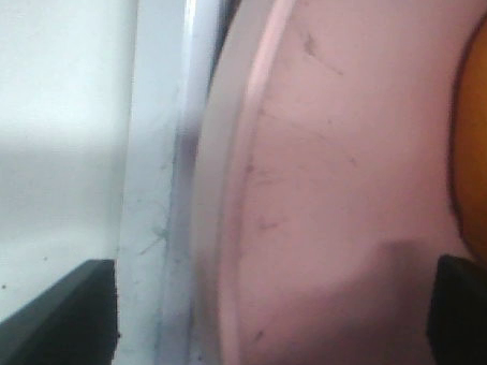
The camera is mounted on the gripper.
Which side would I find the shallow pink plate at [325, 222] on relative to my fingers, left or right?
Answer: It's right for the shallow pink plate at [325, 222].
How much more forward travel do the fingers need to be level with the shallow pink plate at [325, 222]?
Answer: 0.6 in along the approach axis.
